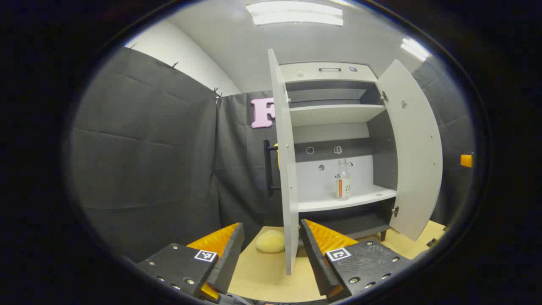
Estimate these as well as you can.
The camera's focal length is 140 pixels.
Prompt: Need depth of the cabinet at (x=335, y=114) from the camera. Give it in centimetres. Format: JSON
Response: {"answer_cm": 26}

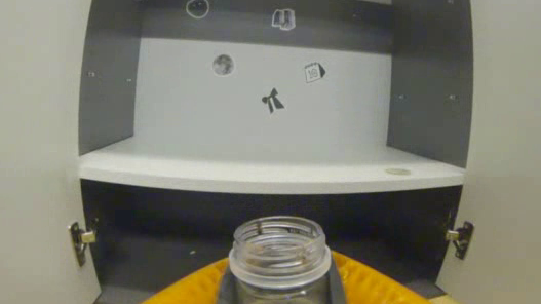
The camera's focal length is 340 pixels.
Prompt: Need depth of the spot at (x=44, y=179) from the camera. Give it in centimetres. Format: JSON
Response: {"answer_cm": 27}

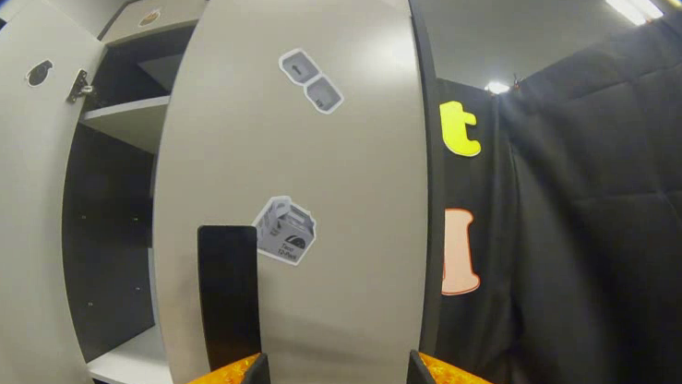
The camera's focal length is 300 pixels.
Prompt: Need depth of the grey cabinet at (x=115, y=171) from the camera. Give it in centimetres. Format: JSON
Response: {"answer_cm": 41}

